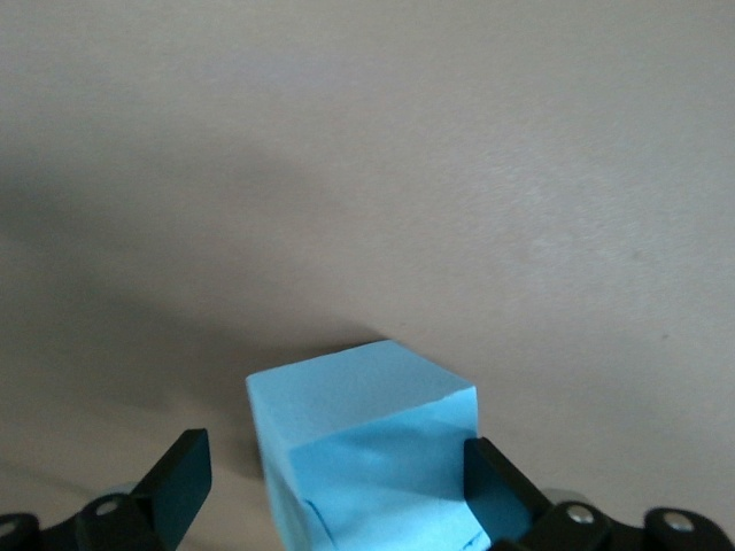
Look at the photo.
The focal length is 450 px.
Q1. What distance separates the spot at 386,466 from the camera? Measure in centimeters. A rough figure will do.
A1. 13 centimeters.

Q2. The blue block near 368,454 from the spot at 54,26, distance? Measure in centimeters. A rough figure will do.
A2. 18 centimeters.

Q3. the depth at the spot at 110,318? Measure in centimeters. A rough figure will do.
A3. 17 centimeters.

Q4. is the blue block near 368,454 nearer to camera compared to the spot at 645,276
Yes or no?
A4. Yes.

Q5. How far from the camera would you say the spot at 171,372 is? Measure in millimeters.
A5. 178 millimeters.

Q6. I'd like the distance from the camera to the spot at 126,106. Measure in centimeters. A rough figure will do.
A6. 16 centimeters.

